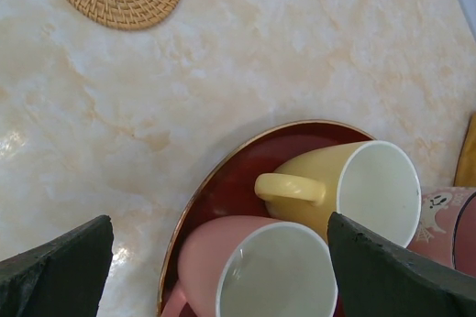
Turn the photo upside down with a half-turn. Is the pale yellow cup @ (x=363, y=180) then to the left or right of the pink cup @ (x=467, y=233)? Format: JSON
Answer: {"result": "right"}
If a scanner swept across the photo starting from its left edge, which would it reach first, the pale yellow cup @ (x=363, y=180) or the pink cup @ (x=467, y=233)? Format: JSON
Answer: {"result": "the pale yellow cup"}
